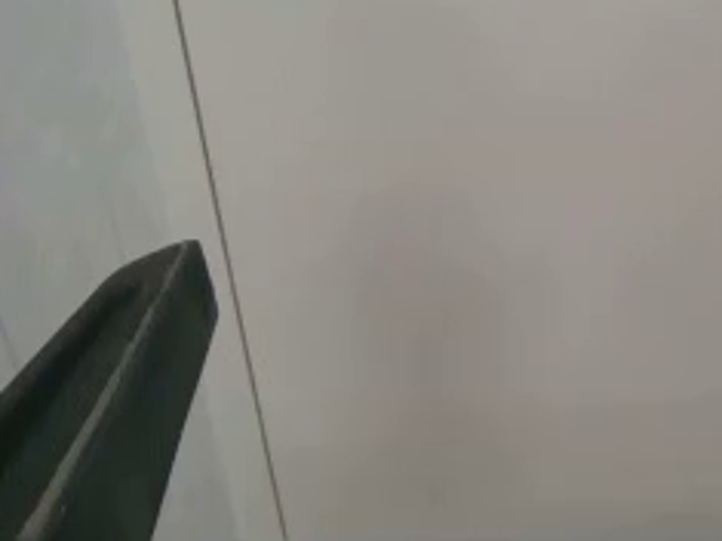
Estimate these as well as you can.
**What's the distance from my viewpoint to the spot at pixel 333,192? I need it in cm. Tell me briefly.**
65.0 cm, roughly.

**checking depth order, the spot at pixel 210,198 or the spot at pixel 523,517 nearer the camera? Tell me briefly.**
The spot at pixel 210,198 is closer.

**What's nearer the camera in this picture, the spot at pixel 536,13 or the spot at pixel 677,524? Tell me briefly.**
The spot at pixel 536,13, I think.

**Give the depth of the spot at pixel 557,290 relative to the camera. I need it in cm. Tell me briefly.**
Close to 66.8 cm.

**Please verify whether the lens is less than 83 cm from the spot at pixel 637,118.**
yes

